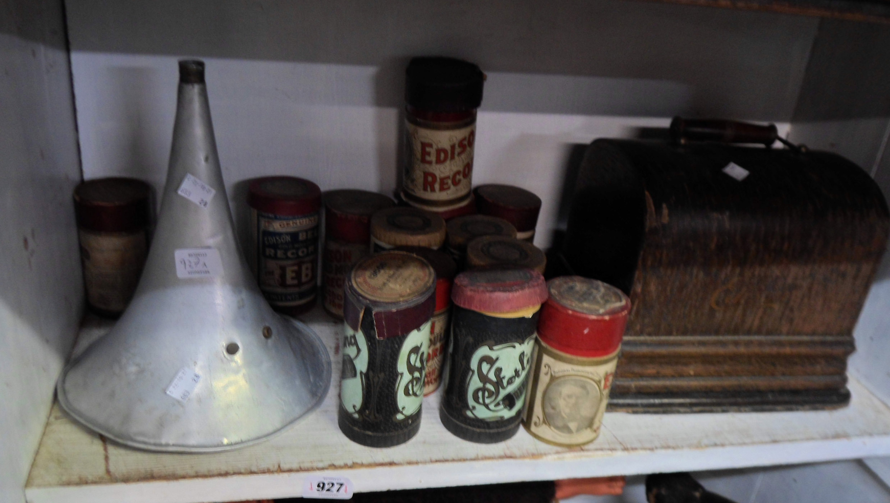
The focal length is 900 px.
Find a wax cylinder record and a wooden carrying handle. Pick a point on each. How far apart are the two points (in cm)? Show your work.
Wax cylinder record: pixel (385, 347), depth ≈ 63.8 cm
Wooden carrying handle: pixel (721, 132), depth ≈ 79.7 cm
Gap across the image ≈ 33.6 cm
Depth gap = 79.7 - 63.8 = 15.9 cm
Straight-line distance = √(gap across the image² + depth gap²) = √(33.6² + 15.9²) = 37.2 cm
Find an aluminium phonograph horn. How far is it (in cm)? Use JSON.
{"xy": [196, 325], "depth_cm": 66.6}
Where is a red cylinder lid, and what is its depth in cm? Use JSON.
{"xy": [583, 316], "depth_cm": 65.8}
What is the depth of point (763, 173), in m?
0.747
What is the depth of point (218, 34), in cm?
77.8
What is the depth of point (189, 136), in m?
0.641
